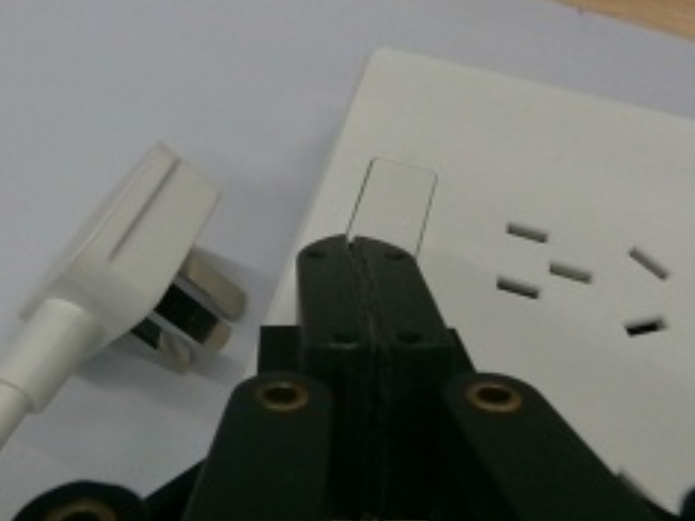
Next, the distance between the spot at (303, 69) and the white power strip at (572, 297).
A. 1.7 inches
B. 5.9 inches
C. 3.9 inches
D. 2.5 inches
C
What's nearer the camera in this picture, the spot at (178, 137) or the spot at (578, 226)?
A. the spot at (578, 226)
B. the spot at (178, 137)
A
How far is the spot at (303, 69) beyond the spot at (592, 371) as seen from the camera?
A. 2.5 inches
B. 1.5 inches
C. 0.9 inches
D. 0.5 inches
A
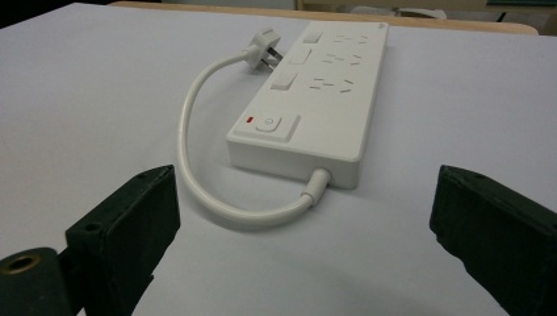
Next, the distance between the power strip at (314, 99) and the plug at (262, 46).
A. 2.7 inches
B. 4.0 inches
B
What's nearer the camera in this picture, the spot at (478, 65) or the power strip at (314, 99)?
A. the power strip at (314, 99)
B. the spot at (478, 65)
A
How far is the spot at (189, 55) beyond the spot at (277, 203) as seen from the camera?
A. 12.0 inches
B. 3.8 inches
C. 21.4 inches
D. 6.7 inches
D
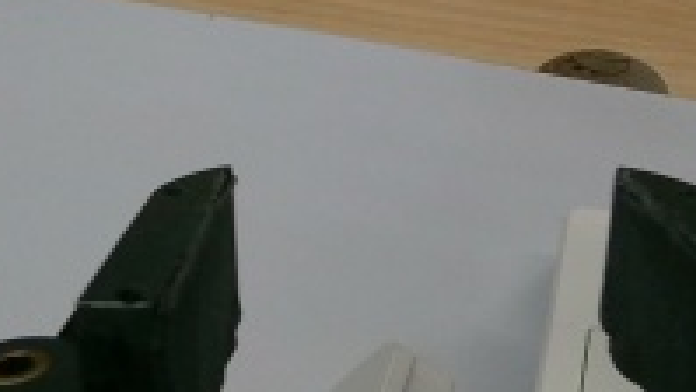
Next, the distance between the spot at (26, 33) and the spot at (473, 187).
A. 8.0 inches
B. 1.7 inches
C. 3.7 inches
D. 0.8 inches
A
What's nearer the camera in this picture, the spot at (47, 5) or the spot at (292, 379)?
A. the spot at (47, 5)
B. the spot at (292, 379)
B
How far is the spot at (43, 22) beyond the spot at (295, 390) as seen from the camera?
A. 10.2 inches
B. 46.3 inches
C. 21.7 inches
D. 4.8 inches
D
